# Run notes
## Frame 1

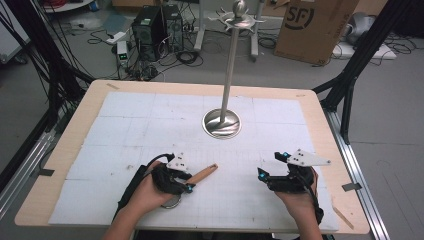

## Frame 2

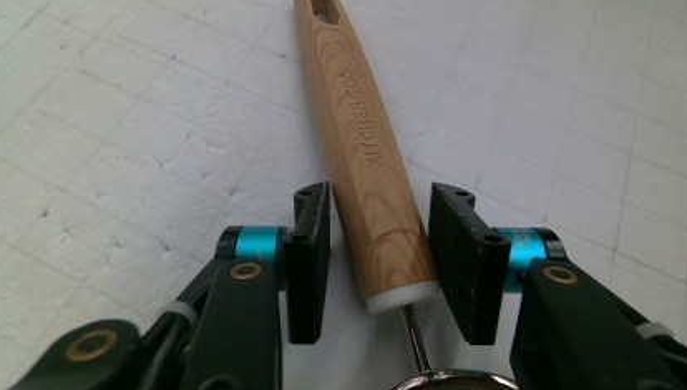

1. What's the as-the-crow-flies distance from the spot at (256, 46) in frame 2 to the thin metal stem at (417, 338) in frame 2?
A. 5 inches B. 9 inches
A
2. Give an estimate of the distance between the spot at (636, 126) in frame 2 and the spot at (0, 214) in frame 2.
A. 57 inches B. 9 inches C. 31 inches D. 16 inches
B
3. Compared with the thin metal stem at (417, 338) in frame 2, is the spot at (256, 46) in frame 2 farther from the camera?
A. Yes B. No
A
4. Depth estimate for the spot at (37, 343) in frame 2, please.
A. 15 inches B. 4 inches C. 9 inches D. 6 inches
B
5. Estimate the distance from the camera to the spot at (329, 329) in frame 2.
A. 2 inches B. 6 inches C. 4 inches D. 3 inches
C
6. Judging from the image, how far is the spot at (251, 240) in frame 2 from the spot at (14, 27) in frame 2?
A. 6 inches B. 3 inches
A
